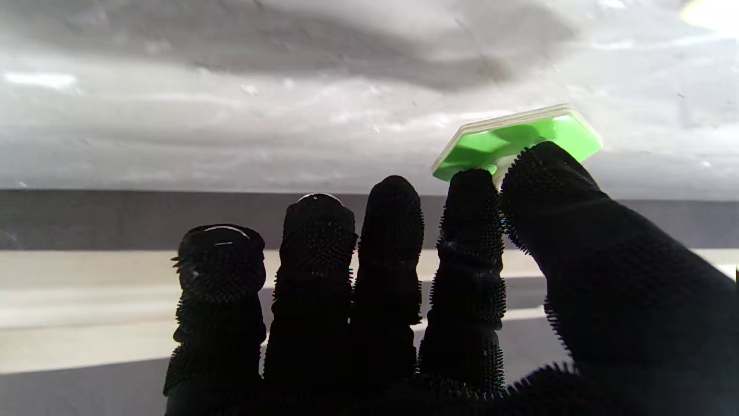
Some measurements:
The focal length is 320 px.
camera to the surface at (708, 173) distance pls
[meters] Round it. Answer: Maybe 0.30 m.
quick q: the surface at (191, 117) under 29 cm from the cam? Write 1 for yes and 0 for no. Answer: 1
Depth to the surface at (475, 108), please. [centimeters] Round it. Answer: Approximately 13 cm.
